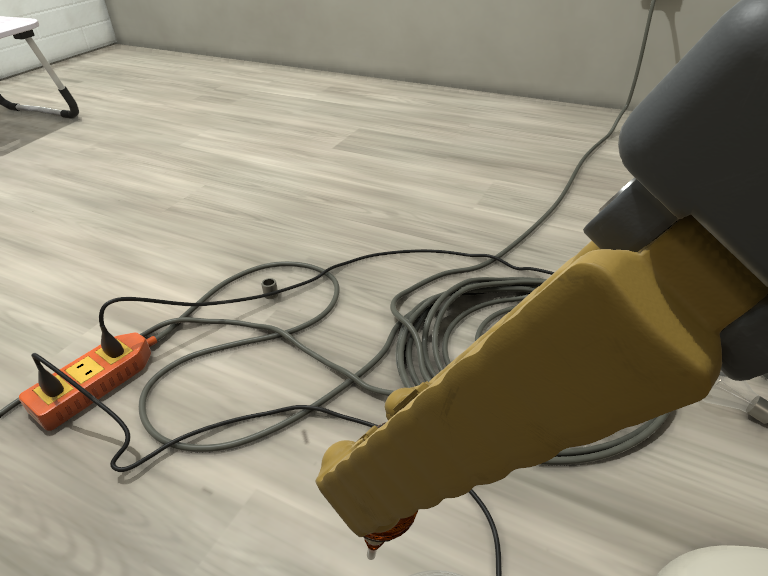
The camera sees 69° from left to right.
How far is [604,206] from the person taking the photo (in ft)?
0.32

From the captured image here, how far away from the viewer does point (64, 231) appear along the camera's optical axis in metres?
1.09

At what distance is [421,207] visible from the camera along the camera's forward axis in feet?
3.67

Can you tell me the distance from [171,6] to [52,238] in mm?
1309

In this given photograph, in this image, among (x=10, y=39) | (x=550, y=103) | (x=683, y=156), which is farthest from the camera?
(x=10, y=39)

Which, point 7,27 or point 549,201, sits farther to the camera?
point 7,27

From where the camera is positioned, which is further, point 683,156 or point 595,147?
point 595,147

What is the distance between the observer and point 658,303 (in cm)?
8.7

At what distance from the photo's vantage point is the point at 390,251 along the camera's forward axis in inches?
38.86

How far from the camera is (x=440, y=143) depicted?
1363 millimetres

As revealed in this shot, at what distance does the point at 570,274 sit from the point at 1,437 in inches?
31.99

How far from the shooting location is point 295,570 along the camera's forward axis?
0.56 metres

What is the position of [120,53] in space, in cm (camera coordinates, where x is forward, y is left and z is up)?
(210.5, 100.0, 89.0)

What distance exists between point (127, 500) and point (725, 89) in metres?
0.69

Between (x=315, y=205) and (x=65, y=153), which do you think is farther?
(x=65, y=153)

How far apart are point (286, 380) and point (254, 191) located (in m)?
0.57

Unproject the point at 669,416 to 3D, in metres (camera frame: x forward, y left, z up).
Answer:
(0.691, -0.355, -0.160)

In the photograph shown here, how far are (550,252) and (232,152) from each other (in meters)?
0.81

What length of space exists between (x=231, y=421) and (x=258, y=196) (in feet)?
1.98

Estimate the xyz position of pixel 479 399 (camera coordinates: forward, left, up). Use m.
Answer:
(0.127, -0.022, -0.026)

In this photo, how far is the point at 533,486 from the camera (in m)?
0.62

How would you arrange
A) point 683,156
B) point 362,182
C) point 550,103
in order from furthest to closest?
point 550,103
point 362,182
point 683,156

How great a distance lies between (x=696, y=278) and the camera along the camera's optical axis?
3.46 inches
